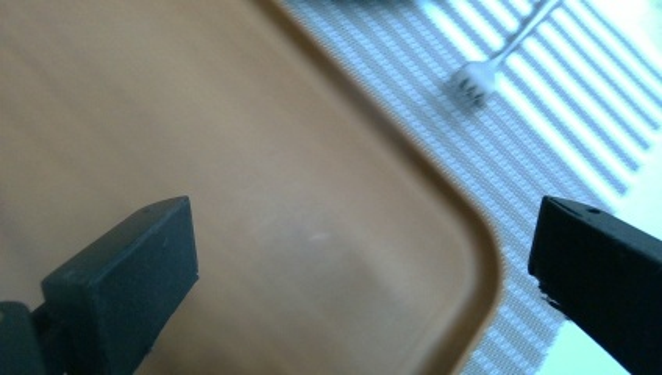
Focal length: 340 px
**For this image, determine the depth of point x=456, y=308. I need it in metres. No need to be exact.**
0.15 meters

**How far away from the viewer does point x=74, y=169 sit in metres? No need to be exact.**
0.12 meters

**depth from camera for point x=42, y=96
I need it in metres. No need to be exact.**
0.13 meters

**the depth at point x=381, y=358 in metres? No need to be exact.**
0.14 meters

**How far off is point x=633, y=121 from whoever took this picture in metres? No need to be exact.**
0.23 meters

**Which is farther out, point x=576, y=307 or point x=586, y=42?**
Point x=586, y=42

